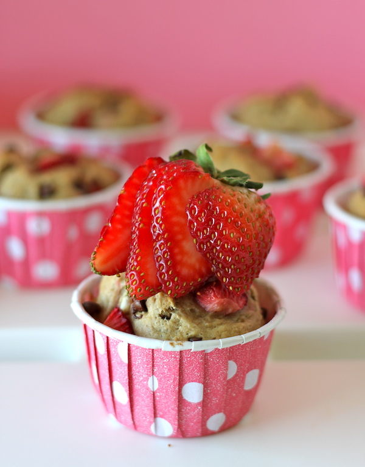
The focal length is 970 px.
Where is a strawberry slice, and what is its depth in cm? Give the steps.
Pixel: (176, 230)
Opposite edges: (177, 161), (177, 296)
Size in pixels = 296 − 161 = 135 px
True size ≈ 3.6 cm
Depth = focal length × true size ÷ size in pixels = 970 × 3.6 ÷ 135 = 25.9 cm
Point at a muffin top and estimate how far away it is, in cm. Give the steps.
Pixel: (176, 313)
Opposite edges: (97, 301), (263, 324)
Size in pixels = √((263 − 97)² + (324 − 301)²) = 168 px
True size ≈ 4.7 cm
Depth = focal length × true size ÷ size in pixels = 970 × 4.7 ÷ 168 = 27.1 cm
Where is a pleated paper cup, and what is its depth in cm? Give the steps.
Pixel: (177, 373)
Opposite edges: (91, 369), (261, 377)
Size in pixels = √((261 − 91)² + (377 − 369)²) = 170 px
True size ≈ 4.8 cm
Depth = focal length × true size ÷ size in pixels = 970 × 4.8 ÷ 170 = 27.4 cm
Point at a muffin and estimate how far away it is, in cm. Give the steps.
Pixel: (181, 298)
Opposite edges: (169, 435), (203, 145)
Size in pixels = √((203 − 169)² + (435 − 145)²) = 292 px
True size ≈ 8.1 cm
Depth = focal length × true size ÷ size in pixels = 970 × 8.1 ÷ 292 = 26.9 cm
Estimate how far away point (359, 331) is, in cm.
34.9
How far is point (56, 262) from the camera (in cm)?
38.4
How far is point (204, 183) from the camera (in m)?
0.263
